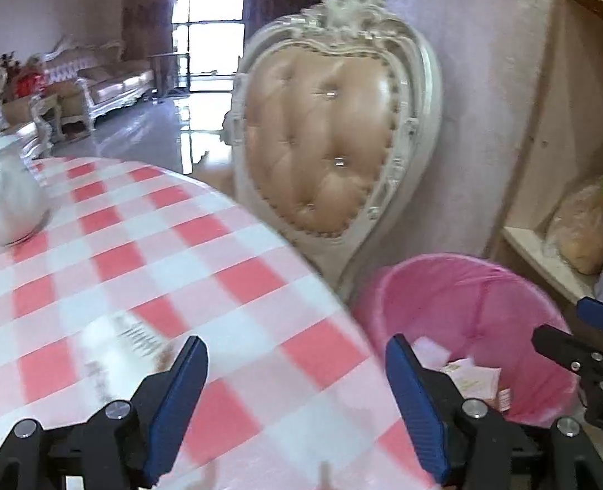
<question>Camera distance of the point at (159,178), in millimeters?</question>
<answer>The camera is 539 millimeters from the point at (159,178).</answer>
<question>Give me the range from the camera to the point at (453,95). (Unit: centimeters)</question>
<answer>Roughly 48 centimeters.</answer>
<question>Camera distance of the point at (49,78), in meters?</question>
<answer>The point at (49,78) sits about 2.85 meters away.</answer>
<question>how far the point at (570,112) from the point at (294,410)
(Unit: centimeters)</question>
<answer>About 49 centimeters.</answer>
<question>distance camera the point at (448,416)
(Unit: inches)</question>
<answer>Depth: 3 inches.</answer>
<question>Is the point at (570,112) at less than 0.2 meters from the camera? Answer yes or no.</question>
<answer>No.</answer>
